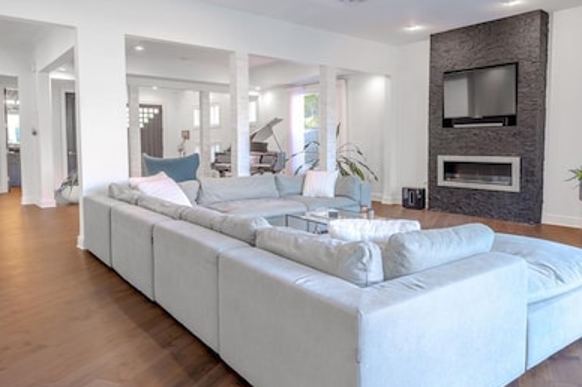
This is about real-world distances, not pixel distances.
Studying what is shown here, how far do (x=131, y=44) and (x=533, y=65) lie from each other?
19.9 ft

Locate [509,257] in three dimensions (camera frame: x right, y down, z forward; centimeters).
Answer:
(104, 30, 195)

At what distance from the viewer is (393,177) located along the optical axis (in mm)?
7733

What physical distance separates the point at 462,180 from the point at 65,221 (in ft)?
19.6

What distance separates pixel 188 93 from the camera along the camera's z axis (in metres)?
12.2

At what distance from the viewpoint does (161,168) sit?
559cm

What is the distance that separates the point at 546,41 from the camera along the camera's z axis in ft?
17.7

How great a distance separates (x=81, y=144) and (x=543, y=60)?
586cm

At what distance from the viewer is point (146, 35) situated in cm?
483

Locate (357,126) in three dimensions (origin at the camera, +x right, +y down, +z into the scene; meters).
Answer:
(1.39, -1.39, 8.37)

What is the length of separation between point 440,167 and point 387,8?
275 cm

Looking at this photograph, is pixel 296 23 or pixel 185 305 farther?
pixel 296 23

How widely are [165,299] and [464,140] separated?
5.15 metres

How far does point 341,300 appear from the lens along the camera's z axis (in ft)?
4.85

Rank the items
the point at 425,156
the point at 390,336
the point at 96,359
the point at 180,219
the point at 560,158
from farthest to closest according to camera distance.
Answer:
the point at 425,156, the point at 560,158, the point at 180,219, the point at 96,359, the point at 390,336

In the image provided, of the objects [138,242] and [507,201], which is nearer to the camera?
[138,242]

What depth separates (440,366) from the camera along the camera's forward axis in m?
1.64

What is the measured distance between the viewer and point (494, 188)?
19.6ft

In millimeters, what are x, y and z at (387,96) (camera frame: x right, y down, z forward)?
(1844, -1839, 7633)

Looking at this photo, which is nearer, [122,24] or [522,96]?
[122,24]

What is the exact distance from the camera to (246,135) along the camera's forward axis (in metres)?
5.84

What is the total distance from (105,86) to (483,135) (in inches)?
201

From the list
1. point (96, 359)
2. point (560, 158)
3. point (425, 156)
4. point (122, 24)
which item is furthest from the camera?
point (425, 156)
